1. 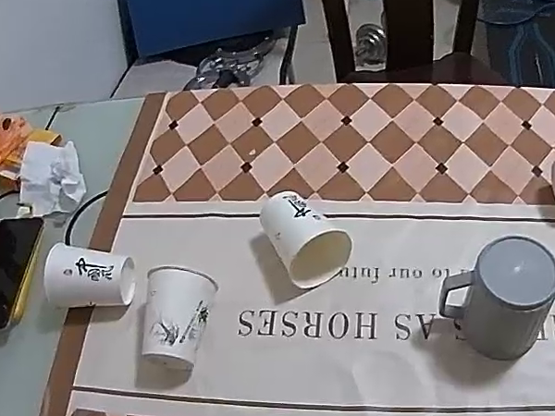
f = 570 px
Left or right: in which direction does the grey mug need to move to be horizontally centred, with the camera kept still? Left.
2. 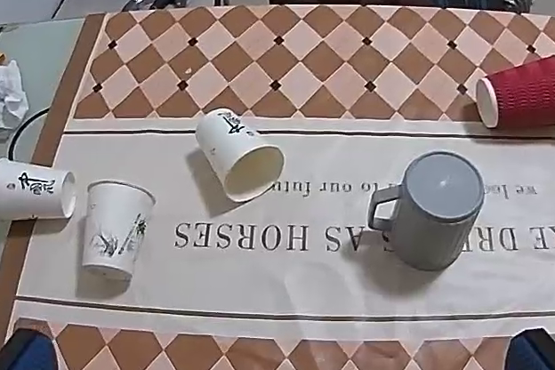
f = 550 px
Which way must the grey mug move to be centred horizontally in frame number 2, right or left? Left.
